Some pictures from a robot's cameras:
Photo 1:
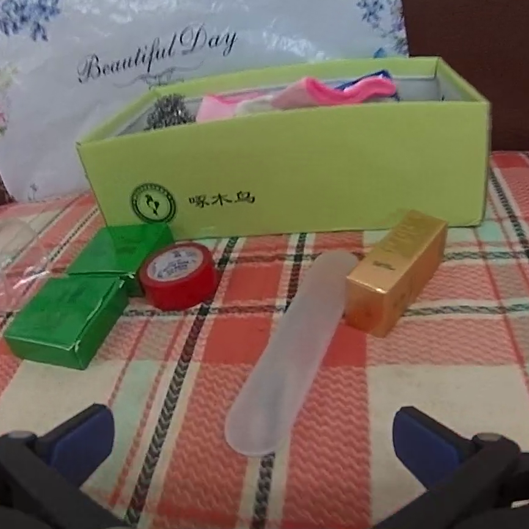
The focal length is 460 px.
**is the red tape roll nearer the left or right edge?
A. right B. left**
B

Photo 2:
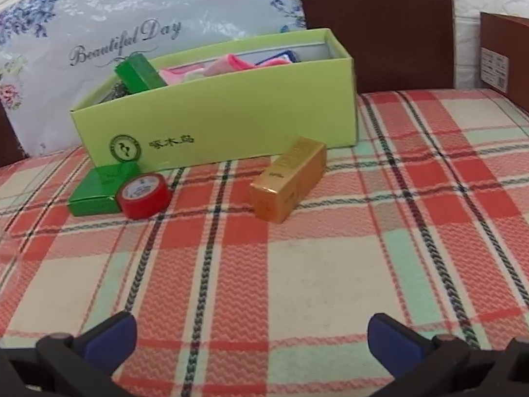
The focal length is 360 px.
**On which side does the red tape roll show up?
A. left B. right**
A

